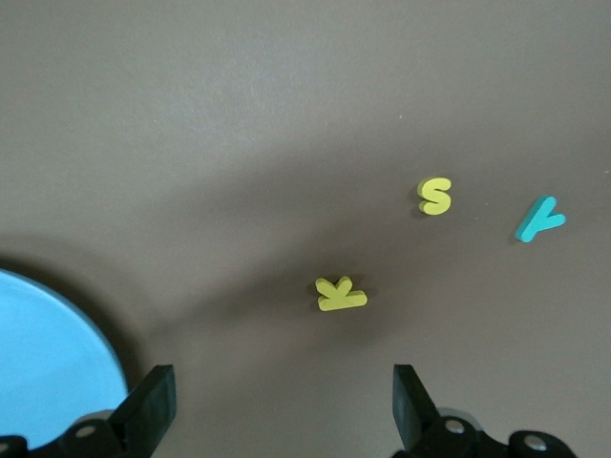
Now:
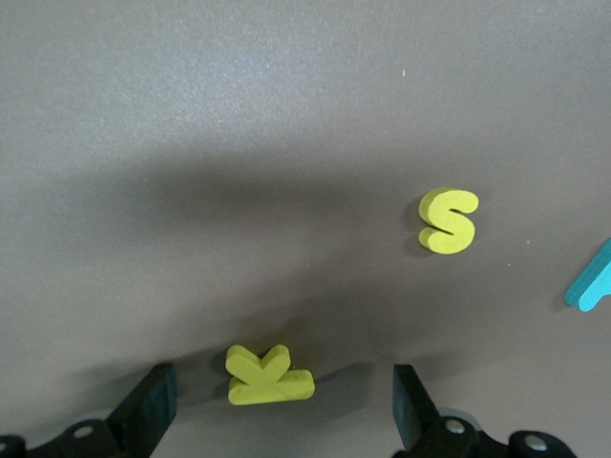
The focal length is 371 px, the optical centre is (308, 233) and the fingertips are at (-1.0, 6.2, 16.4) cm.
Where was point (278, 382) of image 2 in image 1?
[346, 296]
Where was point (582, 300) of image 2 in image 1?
[524, 235]
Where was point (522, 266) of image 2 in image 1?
[485, 218]
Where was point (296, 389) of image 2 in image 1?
[357, 300]
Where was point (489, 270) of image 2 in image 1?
[463, 222]
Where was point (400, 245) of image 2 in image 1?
[408, 213]
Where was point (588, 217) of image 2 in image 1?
[524, 184]
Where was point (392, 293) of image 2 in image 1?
[406, 241]
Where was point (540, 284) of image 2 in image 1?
[498, 229]
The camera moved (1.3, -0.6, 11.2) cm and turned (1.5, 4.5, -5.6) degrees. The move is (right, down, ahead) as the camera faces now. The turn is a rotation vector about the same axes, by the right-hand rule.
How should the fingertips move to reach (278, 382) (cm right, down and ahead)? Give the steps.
Same point in image 1: (346, 296)
Lens distortion: small
Corrected for the turn = (346, 296) rotated by (-1.5, -4.5, 5.6) degrees = (310, 308)
Disparity in y = 308 - 382 = -74 px
Pixels from centre = 308 - 233 = 75 px
Depth = (focal length × move down - pixels from centre × move ahead) / disparity = (371 × (-0.6) - 75 × 11.2) / (-74) = (-222.6 - 840) / (-74) = -1062.6 / (-74) = 14.4 cm
Right of the camera = (x - centre x) × depth / focal length = (278 - 308) × 14.4 / 371 = -1.2 cm
Down from the camera = (y - centre y) × depth / focal length = (382 - 233) × 14.4 / 371 = 5.8 cm
From the fingertips = (right, down, depth) - fingertips = (-1.2, 5.8, 14.4) - (-1.0, 6.2, 16.4) = (-0.2, -0.4, -2.0) cm
Would the fingertips close on that exact spot? yes
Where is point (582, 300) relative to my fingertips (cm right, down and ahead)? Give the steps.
Same point in image 1: (524, 235)
Lens distortion: small
Corrected for the turn = (524, 235) rotated by (-1.5, -4.5, 5.6) degrees = (485, 263)
Disparity in x = 485 - 582 = -97 px
Pixels from centre = 485 - 308 = 177 px
Depth = (focal length × move right - pixels from centre × move ahead) / disparity = (371 × 1.3 - 177 × 11.2) / (-97) = (482.3 - 1982.4) / (-97) = -1500.1 / (-97) = 15.5 cm
Right of the camera ≈ 11.6 cm
Down from the camera ≈ 2.8 cm
From the fingertips = (right, down, depth) - fingertips = (11.6, 2.8, 15.5) - (-1.0, 6.2, 16.4) = (12.6, -3.4, -0.9) cm
Would the fingertips close on that exact spot? no
